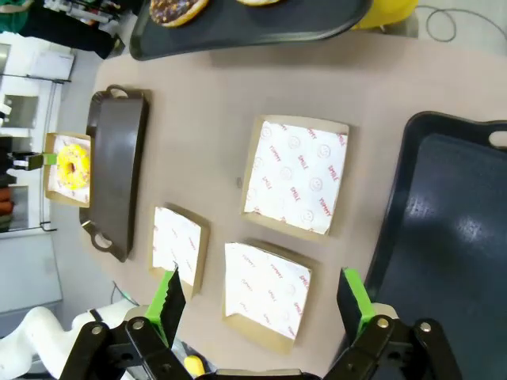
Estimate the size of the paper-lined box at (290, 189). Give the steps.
Physical size ~ 15.9 cm
Opposite edges: (283, 231), (303, 117)
Apparent size = sqrt((303 - 283)**2 + (231 - 117)**2) = 116 px
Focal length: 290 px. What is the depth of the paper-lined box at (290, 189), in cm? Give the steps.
Depth = focal length * physical size / apparent size = 290 * 15.9 / 116 = 39.8 cm
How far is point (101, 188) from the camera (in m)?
0.69
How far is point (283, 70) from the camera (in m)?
0.39
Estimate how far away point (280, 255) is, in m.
0.40
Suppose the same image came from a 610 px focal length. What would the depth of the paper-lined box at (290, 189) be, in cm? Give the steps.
Depth = focal length * physical size / apparent size = 610 * 15.9 / 116 = 83.6 cm
